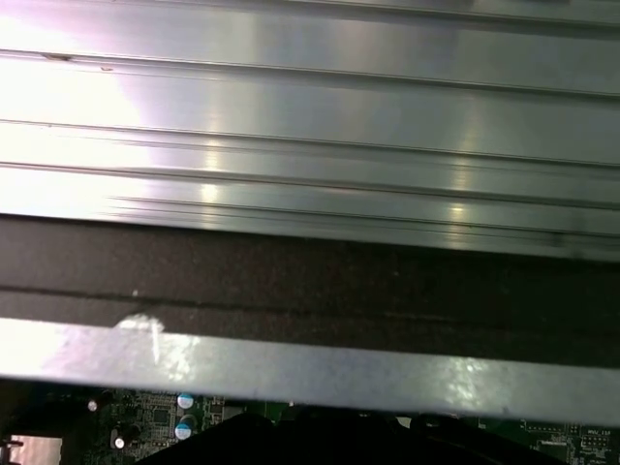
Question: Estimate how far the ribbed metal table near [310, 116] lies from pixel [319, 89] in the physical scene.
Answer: 0.015 metres

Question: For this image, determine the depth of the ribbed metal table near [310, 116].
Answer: 0.204 metres

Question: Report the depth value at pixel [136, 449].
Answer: 0.190 metres

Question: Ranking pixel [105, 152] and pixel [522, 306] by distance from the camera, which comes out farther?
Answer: pixel [105, 152]

